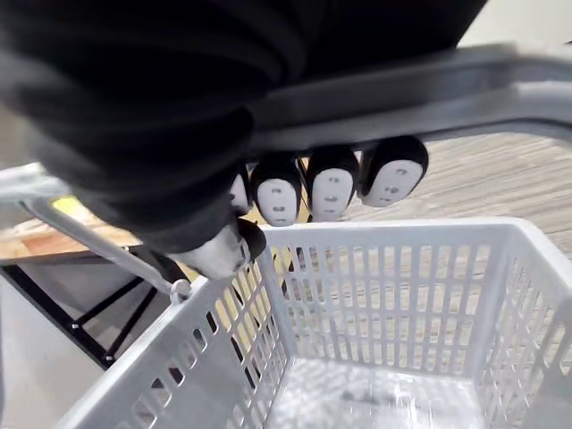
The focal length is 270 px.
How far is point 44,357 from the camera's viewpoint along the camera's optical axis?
0.836 metres

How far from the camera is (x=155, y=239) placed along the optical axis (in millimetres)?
70

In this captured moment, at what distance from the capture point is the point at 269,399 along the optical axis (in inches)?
12.06

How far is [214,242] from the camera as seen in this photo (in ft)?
0.277

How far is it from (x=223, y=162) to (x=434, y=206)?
1238 millimetres

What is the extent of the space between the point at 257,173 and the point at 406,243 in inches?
8.82

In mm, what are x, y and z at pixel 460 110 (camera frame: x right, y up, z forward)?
(40, 25, 59)

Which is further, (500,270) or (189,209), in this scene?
(500,270)

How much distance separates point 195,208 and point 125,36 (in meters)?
0.035

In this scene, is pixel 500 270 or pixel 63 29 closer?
pixel 63 29

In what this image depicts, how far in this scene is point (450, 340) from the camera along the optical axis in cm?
28.1

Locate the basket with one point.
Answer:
(384,296)

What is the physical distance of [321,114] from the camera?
66 mm

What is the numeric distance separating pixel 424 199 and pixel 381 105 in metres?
1.276

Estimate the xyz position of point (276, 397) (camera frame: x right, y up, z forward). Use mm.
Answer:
(-4, -201, 313)

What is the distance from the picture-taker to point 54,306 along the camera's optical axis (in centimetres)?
87.8

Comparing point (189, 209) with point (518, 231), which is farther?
point (518, 231)

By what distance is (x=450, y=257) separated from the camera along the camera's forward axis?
0.246 metres
